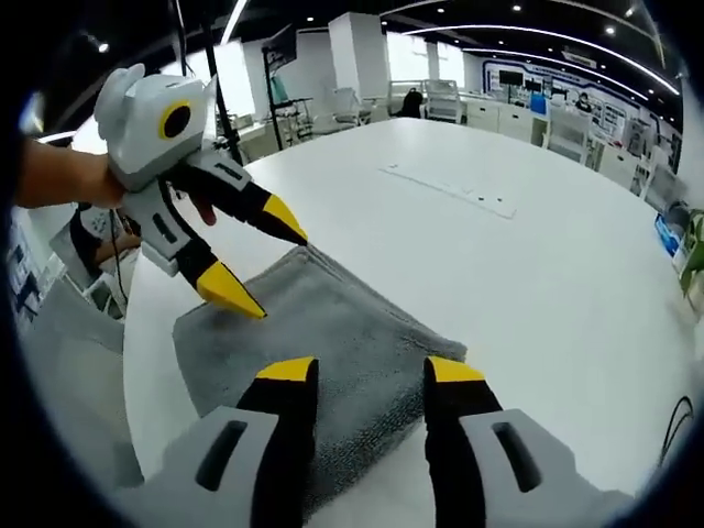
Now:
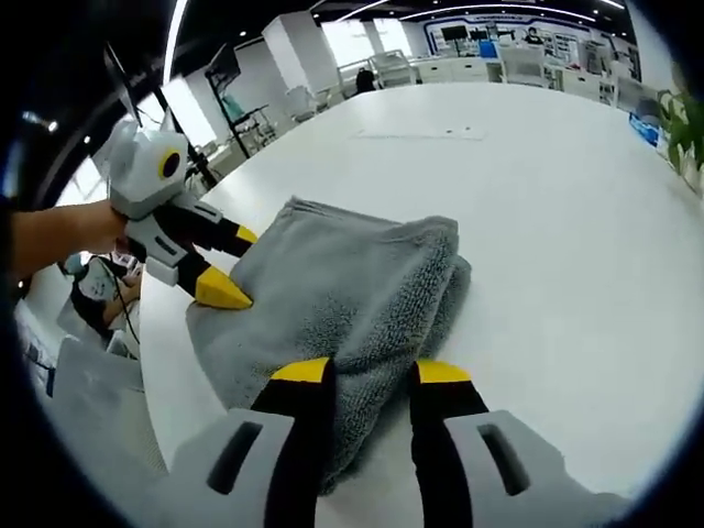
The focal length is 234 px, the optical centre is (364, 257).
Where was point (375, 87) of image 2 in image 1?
[421, 112]
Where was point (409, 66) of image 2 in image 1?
[459, 100]
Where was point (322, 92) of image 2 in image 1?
[369, 100]
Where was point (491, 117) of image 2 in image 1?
[525, 190]
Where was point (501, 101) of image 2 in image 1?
[538, 172]
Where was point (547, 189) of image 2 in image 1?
[553, 294]
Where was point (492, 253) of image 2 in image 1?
[478, 352]
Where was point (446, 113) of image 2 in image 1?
[482, 172]
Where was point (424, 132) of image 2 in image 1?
[455, 189]
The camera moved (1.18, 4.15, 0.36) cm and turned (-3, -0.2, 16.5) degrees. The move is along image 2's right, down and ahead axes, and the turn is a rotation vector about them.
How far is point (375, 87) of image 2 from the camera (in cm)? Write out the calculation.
In image 1: (421, 112)
Lens distortion: too large to triangulate
Depth: about 204.8 cm
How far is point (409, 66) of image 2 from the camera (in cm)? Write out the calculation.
In image 1: (459, 100)
Lens distortion: too large to triangulate
Depth: about 194.4 cm
